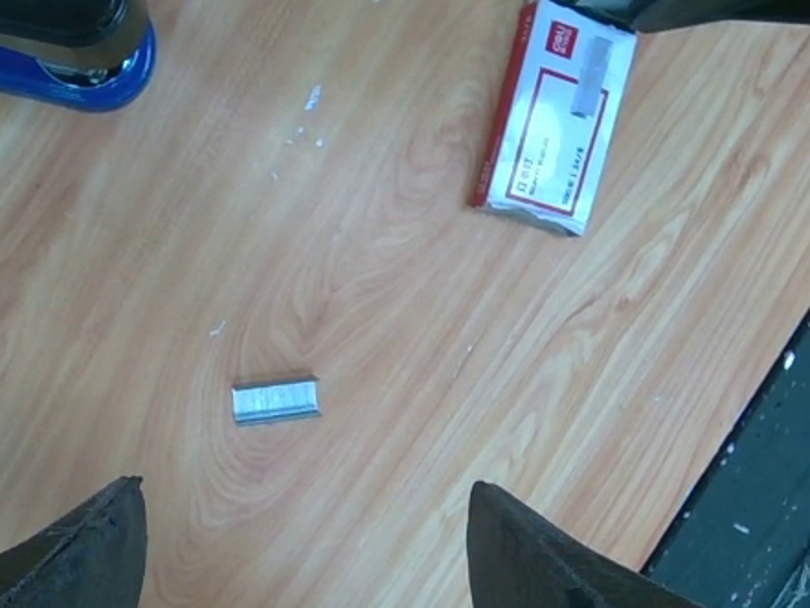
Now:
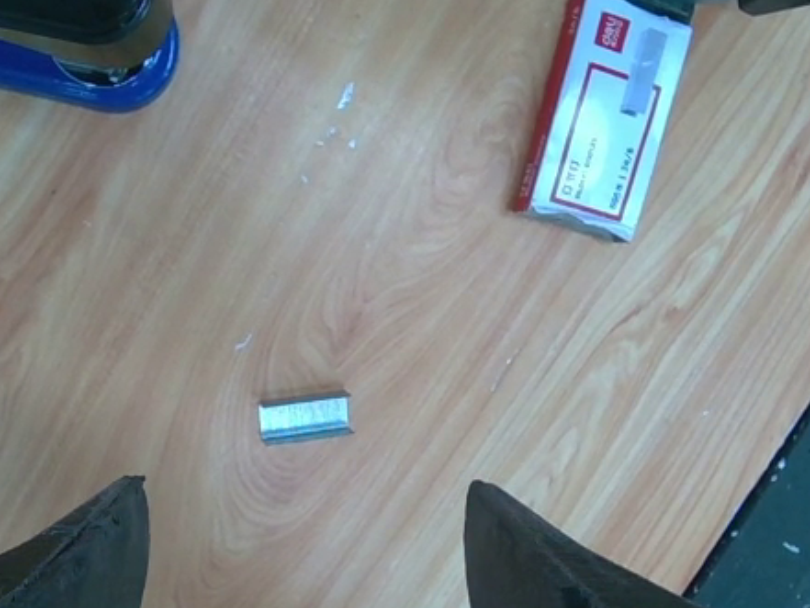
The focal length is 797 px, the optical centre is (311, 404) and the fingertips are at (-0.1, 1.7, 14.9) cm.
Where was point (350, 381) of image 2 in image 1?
[319, 366]
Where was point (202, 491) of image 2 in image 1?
[179, 470]
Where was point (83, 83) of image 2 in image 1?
[66, 84]
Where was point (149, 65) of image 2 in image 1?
[128, 67]
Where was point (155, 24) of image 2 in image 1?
[132, 29]
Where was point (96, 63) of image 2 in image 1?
[77, 65]
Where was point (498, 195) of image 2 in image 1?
[457, 191]
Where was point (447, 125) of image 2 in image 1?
[408, 126]
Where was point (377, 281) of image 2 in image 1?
[344, 272]
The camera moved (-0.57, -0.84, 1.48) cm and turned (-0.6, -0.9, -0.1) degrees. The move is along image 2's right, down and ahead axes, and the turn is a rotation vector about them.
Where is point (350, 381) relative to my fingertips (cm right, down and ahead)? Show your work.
Match in image 1: (319, 366)
Lens distortion: small
Corrected for the turn = (319, 366) rotated by (0.6, 0.9, 0.1) degrees = (332, 358)
Parallax in y = 358 − 381 = -23 px
Pixels from centre = 358 − 404 = -46 px
Depth = (focal length × move down − pixels from centre × move ahead) / parallax = (797 × (-0.84) − (-46) × 1.48) / (-23) = (-669.48 − (-68.08)) / (-23) = -601.4 / (-23) = 26.1 cm
Right of the camera = (x − centre x) × depth / focal length = (350 − 311) × 26.1 / 797 = 1.3 cm
Down from the camera = (y − centre y) × depth / focal length = (381 − 404) × 26.1 / 797 = -0.8 cm
From the fingertips = (right, down, depth) − fingertips = (1.3, -0.8, 26.1) − (-0.1, 1.7, 14.9) = (1.4, -2.5, 11.2) cm
Would the fingertips close on that exact spot? no
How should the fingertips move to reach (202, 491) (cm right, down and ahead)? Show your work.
Match in image 1: (179, 470)
Lens distortion: small
Corrected for the turn = (179, 470) rotated by (0.6, 0.9, 0.1) degrees = (192, 461)
Parallax in y = 461 − 491 = -30 px
Pixels from centre = 461 − 404 = 57 px
Depth = (focal length × move down − pixels from centre × move ahead) / parallax = (797 × (-0.84) − 57 × 1.48) / (-30) = (-669.48 − 84.36) / (-30) = -753.84 / (-30) = 25.1 cm
Right of the camera = (x − centre x) × depth / focal length = (202 − 311) × 25.1 / 797 = -3.4 cm
Down from the camera = (y − centre y) × depth / focal length = (491 − 404) × 25.1 / 797 = 2.7 cm
From the fingertips = (right, down, depth) − fingertips = (-3.4, 2.7, 25.1) − (-0.1, 1.7, 14.9) = (-3.3, 1.0, 10.2) cm
Would the fingertips close on that exact spot? no
